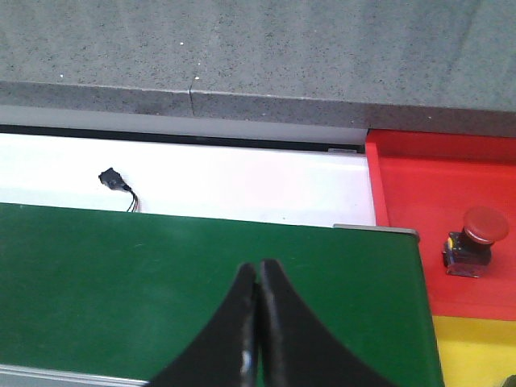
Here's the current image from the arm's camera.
**To grab the red tray at (429, 176), do I steer left or right?
A: right
B: left**
A

**How much more must the gripper move forward for its fingers to be level with the red tray at (429, 176)?
A: 0.37 m
B: 0.18 m**
A

**Looking at this frame, how far are the fingertips from the yellow tray at (477, 347)?
A: 0.10 m
B: 0.18 m
C: 0.33 m**
C

